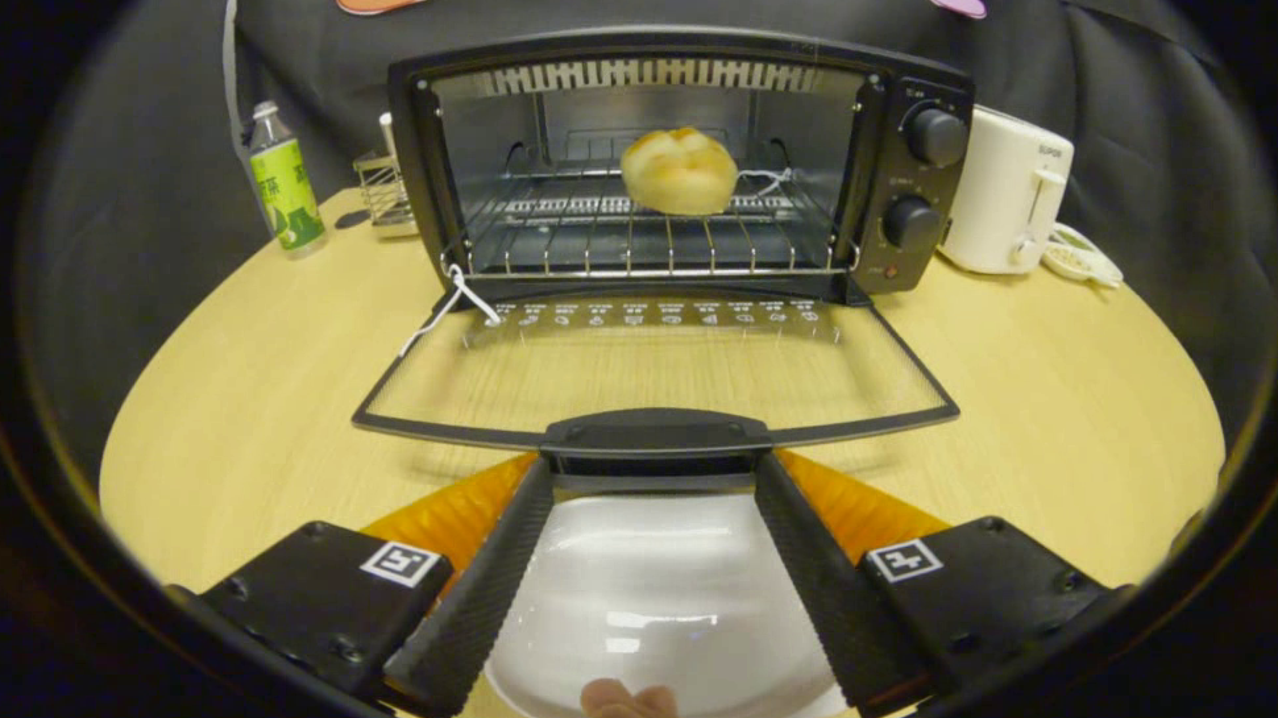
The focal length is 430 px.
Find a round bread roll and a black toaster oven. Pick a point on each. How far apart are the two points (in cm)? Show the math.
Round bread roll: pixel (677, 170), depth ~ 21.5 cm
Black toaster oven: pixel (915, 179), depth ~ 20.4 cm
Gap in the image plane ~ 13.6 cm
Depth gap = 21.5 - 20.4 = 1.1 cm
Distance = sqrt(gap in the image plane**2 + depth gap**2) = sqrt(13.6**2 + 1.1**2) = 13.6 cm
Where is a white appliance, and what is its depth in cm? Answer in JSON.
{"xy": [1008, 193], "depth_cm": 25.0}
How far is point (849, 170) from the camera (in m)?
0.214
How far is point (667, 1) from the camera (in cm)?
46.3
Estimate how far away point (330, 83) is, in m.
0.449
